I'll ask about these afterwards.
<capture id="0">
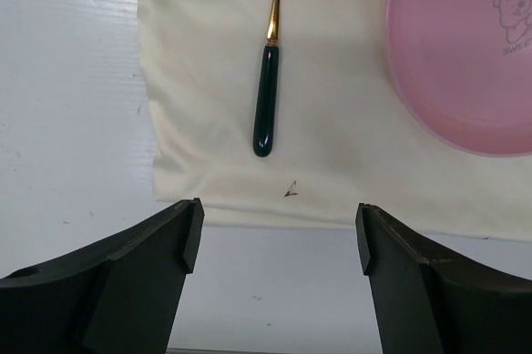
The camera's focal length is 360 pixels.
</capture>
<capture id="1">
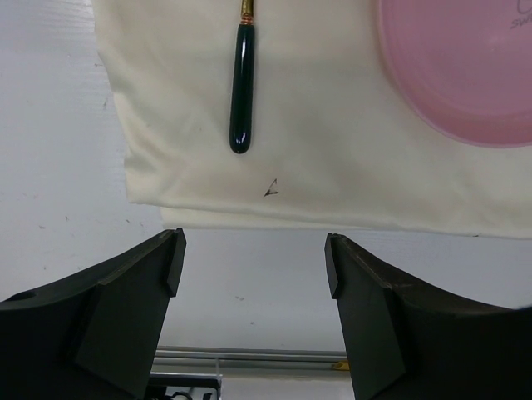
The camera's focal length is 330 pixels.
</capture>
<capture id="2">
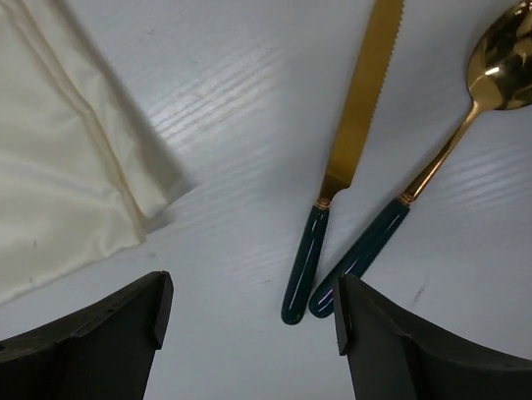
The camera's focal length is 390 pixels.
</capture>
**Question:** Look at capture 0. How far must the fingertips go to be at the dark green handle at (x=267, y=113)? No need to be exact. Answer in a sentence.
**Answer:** From the end effector fingertips to the dark green handle at (x=267, y=113) it is 131 mm.

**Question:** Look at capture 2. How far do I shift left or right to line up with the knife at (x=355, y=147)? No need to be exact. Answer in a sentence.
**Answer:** The left/right displacement of the knife at (x=355, y=147) relative to the tool tip is 50 mm right.

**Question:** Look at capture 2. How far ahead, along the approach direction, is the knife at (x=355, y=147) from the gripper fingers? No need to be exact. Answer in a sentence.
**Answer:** The gripper's remaining advance to be level with the knife at (x=355, y=147) is 76 mm.

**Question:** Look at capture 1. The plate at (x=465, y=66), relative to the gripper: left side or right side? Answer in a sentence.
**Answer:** To center on the plate at (x=465, y=66), the arm must translate right.

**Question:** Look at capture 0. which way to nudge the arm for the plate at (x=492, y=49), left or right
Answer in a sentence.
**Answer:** With the gripper as reference, the plate at (x=492, y=49) sits to the right.

